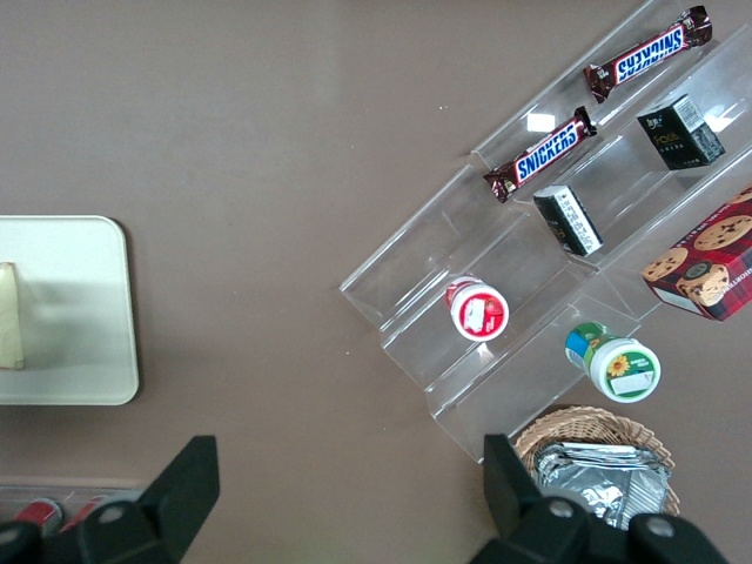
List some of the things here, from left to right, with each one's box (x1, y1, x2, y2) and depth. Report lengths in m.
clear plastic display rack: [341, 0, 752, 461]; 0.584 m
clear plastic container: [427, 278, 639, 462]; 0.535 m
white red-lidded jar: [445, 275, 509, 342]; 0.410 m
brown chocolate bar: [484, 107, 597, 202]; 0.518 m
wicker basket: [515, 407, 679, 516]; 0.616 m
small black box: [533, 184, 603, 256]; 0.431 m
white green-lidded jar: [565, 322, 662, 403]; 0.376 m

